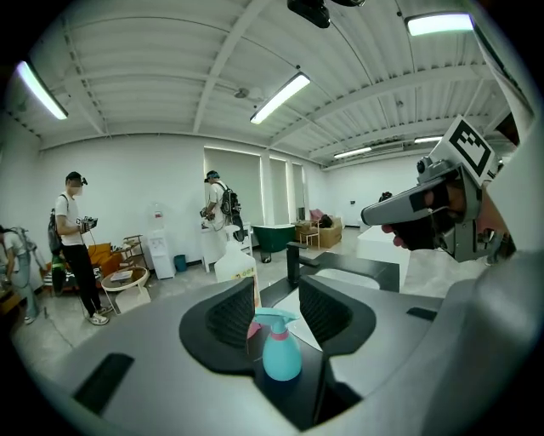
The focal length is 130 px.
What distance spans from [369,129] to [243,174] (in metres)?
3.309

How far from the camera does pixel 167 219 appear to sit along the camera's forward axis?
194.2 cm

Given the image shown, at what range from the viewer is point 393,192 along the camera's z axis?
329.9cm

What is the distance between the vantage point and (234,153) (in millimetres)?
2800

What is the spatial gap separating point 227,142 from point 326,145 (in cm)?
279.8

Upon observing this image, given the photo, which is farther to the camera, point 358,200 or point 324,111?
point 358,200

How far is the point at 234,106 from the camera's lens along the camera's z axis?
1.677 meters

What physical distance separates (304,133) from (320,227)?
7.717 ft

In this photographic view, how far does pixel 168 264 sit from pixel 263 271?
1602 millimetres

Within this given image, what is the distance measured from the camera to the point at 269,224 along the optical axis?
11.076ft

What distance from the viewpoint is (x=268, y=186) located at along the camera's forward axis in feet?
10.931

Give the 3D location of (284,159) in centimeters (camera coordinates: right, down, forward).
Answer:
(31.4, -173.6, 371.3)

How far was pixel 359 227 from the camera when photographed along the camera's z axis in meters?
4.352

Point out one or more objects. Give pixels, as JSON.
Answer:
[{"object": "spray bottle", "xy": [280, 349]}]

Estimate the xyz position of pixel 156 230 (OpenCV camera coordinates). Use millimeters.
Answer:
(-1870, 220, 1625)

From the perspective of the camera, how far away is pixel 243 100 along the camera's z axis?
157.5cm

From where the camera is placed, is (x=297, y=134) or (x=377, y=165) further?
(x=377, y=165)
